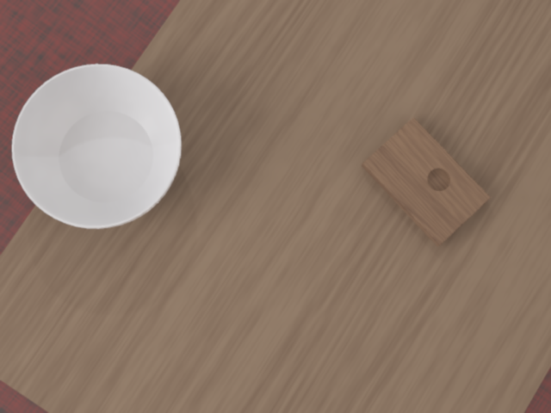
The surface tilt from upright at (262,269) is 90 deg.
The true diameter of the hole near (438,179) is 17 mm.
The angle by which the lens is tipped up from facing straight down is 10 deg.
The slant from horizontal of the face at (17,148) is 81 deg.
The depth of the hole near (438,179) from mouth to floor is 4 mm.
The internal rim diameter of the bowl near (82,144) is 111 mm.
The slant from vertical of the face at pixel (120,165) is 90 deg.
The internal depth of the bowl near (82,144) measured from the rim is 35 mm.
